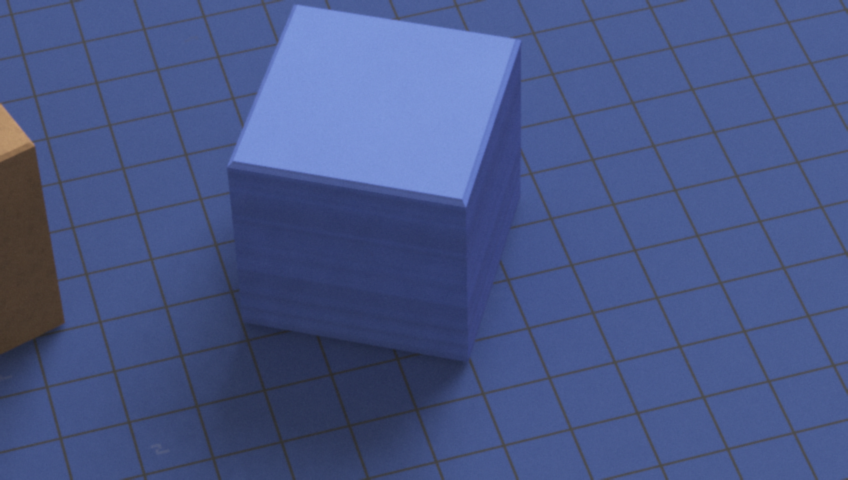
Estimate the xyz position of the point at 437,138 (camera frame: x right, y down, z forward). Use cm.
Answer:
(0.3, -2.0, 58.6)

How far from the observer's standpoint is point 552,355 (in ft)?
2.003

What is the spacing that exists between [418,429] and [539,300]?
0.043 m

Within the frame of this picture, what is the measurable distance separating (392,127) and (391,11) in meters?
0.101

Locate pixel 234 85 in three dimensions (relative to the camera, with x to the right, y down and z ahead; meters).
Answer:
(-0.043, -0.035, 0.668)

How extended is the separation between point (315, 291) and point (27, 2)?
129 mm

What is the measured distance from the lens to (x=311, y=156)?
58.3 cm

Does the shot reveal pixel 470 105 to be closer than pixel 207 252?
Yes

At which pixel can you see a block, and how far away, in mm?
(377, 181), 578 mm

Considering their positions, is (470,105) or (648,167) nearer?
(470,105)

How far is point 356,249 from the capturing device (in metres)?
0.591

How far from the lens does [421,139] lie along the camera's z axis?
58.5 centimetres

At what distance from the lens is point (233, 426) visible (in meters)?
0.599

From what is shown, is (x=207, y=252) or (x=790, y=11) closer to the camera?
(x=207, y=252)

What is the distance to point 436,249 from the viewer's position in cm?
58.5

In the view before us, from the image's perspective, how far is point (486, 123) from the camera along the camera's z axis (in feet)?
1.930

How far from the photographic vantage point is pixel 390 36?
606 mm

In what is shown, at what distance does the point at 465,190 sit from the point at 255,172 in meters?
0.042
